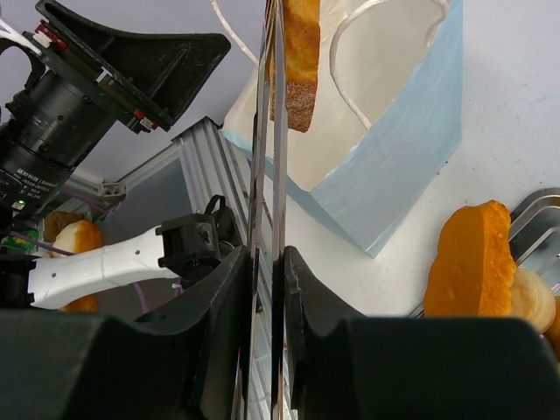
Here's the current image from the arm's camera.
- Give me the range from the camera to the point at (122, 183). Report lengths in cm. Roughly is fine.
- The camera depth at the point at (122, 183) is 77 centimetres.
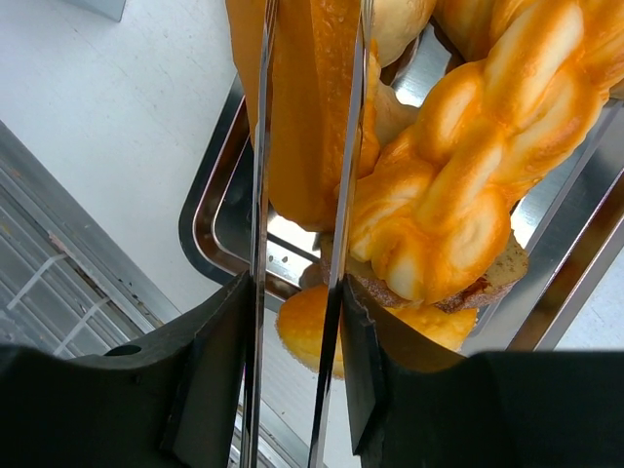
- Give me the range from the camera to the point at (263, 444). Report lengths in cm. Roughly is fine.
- The camera depth at the point at (263, 444) is 30 centimetres.
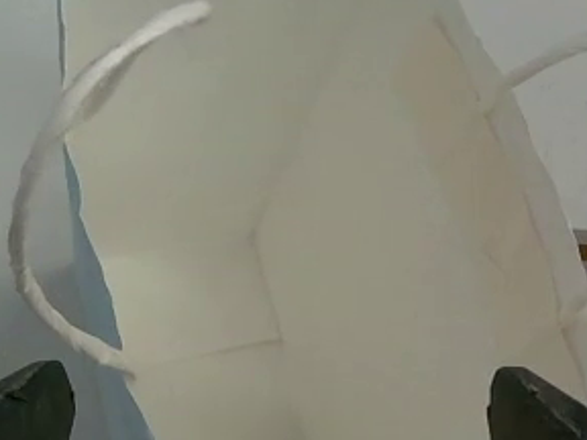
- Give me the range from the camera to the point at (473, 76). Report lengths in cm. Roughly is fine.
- The camera depth at the point at (473, 76) is 25 centimetres.
